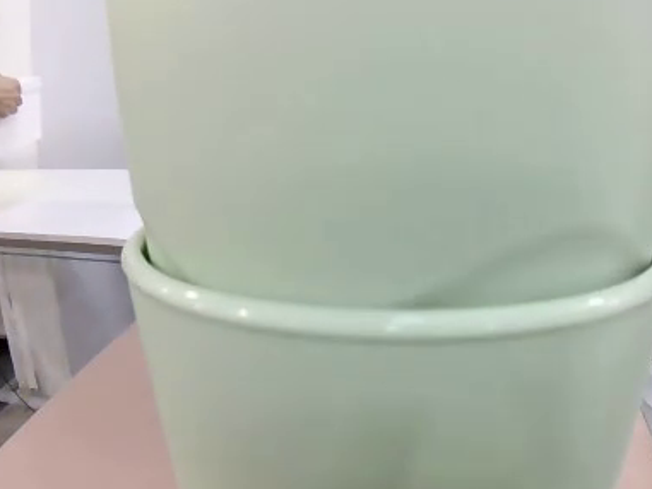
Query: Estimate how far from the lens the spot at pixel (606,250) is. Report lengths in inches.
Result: The spot at pixel (606,250) sits about 2.6 inches away.
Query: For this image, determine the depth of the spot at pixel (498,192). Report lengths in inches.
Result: It's roughly 2.4 inches from the lens.
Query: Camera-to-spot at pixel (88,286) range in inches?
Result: 83.6 inches or so.
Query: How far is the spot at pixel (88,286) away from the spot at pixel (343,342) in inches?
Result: The distance is about 88.0 inches.
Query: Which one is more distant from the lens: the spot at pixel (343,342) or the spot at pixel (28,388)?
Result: Farther: the spot at pixel (28,388)
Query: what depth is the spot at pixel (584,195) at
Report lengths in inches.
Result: Depth: 2.5 inches.
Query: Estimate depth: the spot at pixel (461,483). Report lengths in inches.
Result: About 2.7 inches.
